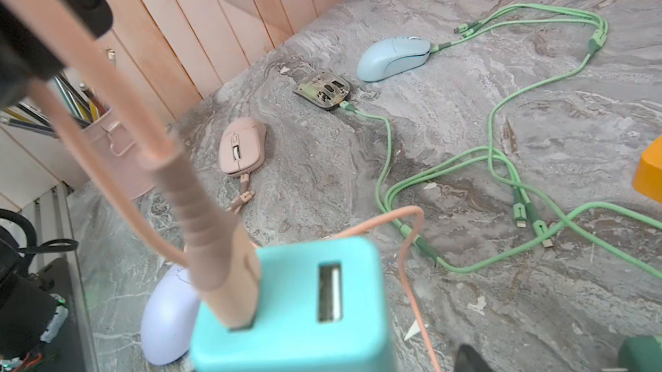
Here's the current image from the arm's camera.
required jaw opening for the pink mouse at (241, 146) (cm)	6.4
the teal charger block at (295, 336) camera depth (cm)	7.0
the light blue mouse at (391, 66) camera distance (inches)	19.8
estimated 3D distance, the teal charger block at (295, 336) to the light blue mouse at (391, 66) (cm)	46.8
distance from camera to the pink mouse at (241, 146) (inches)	18.5
